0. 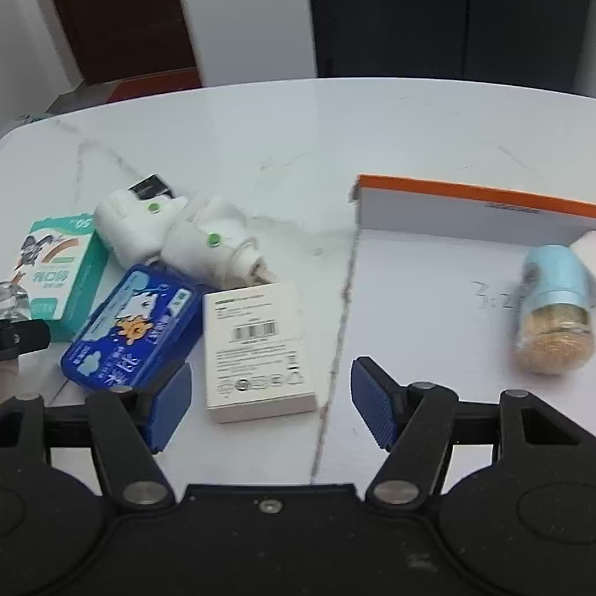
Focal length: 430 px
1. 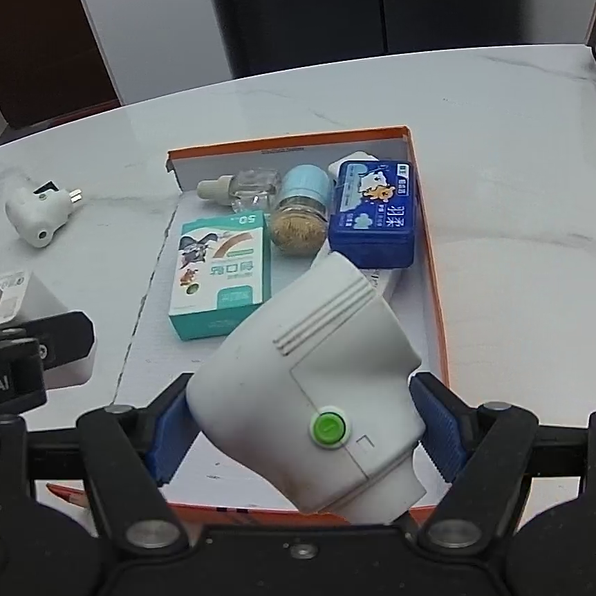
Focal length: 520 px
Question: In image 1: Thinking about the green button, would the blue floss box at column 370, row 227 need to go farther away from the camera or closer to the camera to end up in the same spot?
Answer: closer

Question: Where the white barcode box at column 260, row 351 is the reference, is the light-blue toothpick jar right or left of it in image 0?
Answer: right

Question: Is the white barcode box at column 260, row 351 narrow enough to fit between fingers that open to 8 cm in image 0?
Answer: yes

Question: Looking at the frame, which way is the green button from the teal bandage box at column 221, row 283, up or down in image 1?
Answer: down

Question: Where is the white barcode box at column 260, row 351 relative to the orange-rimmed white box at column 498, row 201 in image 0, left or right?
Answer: left

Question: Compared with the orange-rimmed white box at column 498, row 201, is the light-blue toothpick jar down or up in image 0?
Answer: down

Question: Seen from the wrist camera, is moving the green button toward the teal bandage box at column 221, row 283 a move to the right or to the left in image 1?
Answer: left

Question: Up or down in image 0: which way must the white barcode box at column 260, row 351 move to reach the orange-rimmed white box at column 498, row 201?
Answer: up

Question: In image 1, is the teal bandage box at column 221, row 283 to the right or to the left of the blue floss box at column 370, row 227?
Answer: left

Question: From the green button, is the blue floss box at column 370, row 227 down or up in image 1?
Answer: up

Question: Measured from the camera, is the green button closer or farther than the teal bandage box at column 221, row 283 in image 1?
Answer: closer

